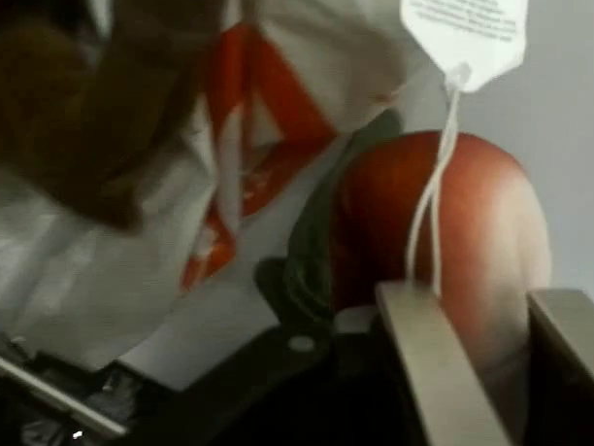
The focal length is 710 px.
Locate a plastic bag and estimate the distance from the camera (centimetres). Write "can't see it" for anything that's not in the picture.
Answer:
x=111, y=279, 29.7 centimetres
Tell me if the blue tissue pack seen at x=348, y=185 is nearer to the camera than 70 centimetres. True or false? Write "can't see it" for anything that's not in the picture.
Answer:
can't see it
